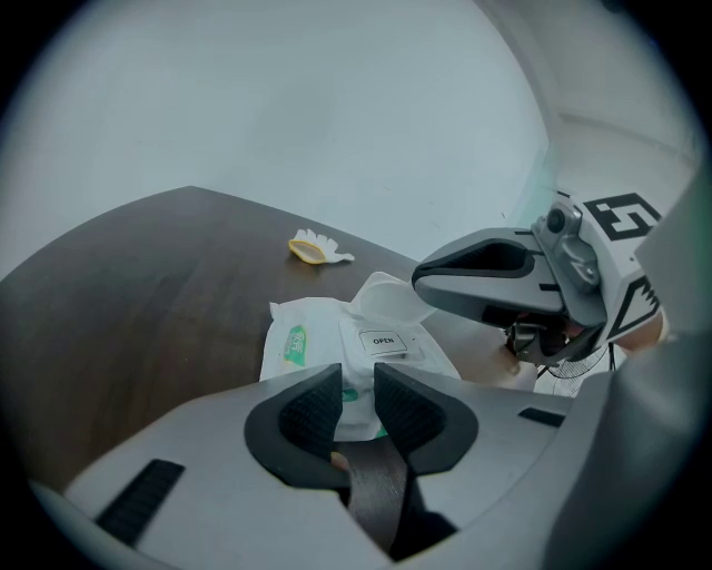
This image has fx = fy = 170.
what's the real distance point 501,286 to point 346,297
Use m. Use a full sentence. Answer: Between point 501,286 and point 346,297, the distance is 0.22 m.
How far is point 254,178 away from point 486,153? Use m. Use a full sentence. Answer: The distance from point 254,178 to point 486,153 is 1.28 m.
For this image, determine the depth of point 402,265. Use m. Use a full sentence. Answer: Seen from the camera, point 402,265 lies at a depth of 0.68 m.
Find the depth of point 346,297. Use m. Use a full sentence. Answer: The camera sees point 346,297 at a depth of 0.28 m.
